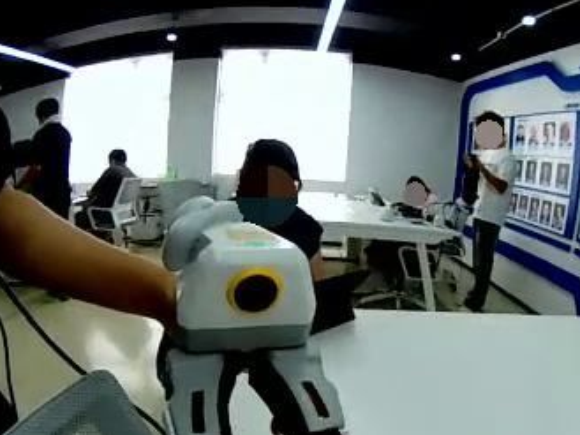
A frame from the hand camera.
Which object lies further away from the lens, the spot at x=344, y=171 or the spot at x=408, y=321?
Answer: It would be the spot at x=344, y=171.
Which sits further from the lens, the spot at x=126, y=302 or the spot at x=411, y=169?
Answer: The spot at x=411, y=169.
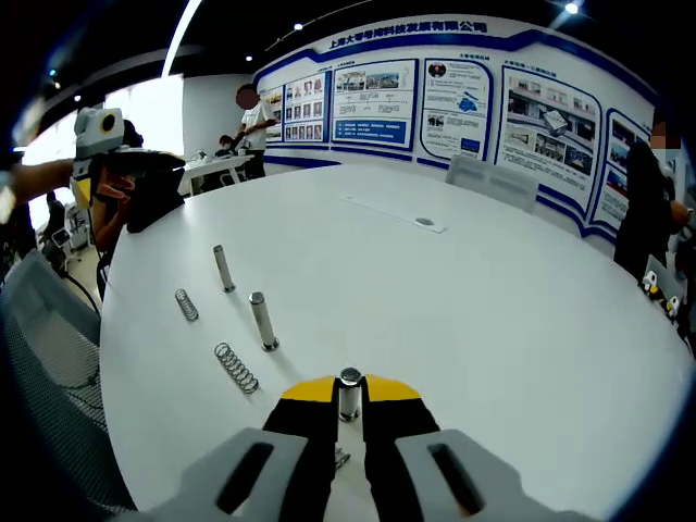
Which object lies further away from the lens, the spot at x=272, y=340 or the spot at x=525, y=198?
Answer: It would be the spot at x=525, y=198.
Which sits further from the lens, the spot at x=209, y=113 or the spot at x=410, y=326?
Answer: The spot at x=209, y=113.
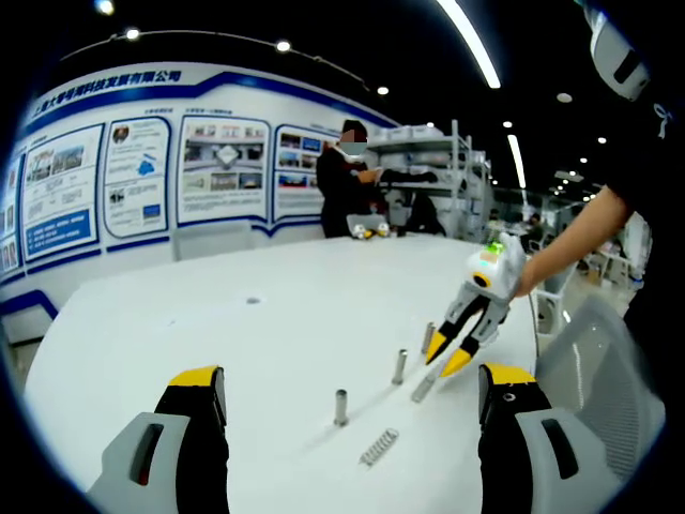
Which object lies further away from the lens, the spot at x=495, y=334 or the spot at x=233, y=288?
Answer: It would be the spot at x=233, y=288.
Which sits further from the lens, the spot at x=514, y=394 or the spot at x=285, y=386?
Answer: The spot at x=285, y=386.
